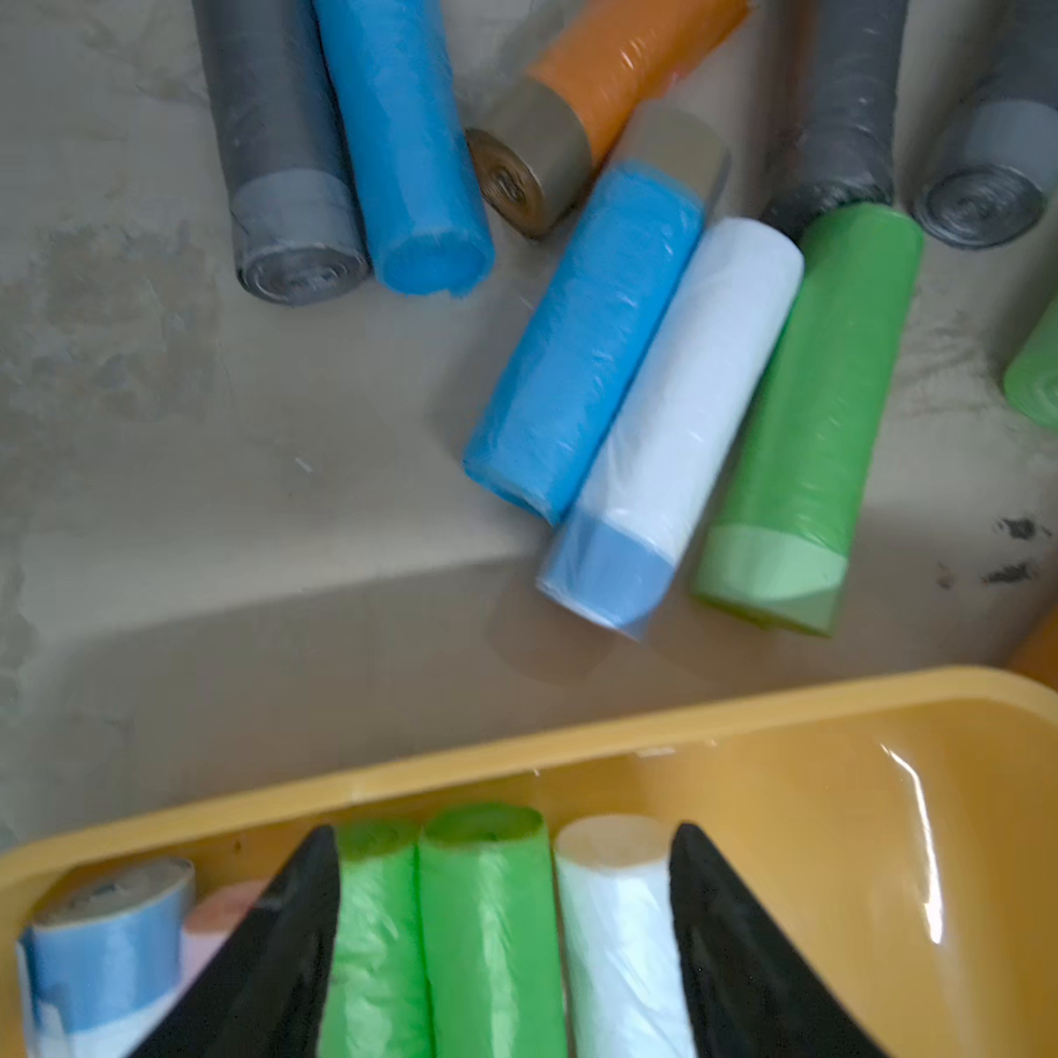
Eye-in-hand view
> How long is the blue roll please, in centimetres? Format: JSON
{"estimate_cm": 14.9}
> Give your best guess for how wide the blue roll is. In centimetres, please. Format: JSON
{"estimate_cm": 4.2}
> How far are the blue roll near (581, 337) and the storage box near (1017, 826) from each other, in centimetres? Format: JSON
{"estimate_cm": 21.8}
